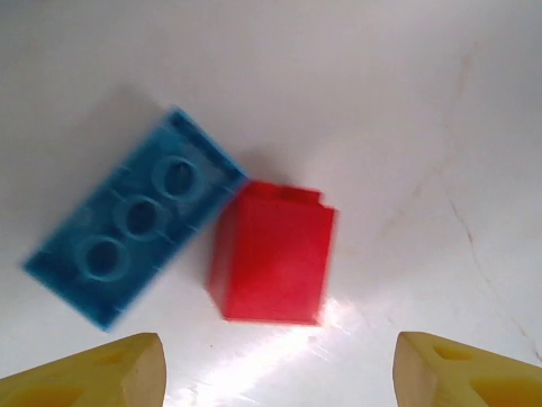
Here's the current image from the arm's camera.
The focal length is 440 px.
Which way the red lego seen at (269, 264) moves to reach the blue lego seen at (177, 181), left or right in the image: left.
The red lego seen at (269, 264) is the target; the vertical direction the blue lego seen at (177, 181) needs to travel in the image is down.
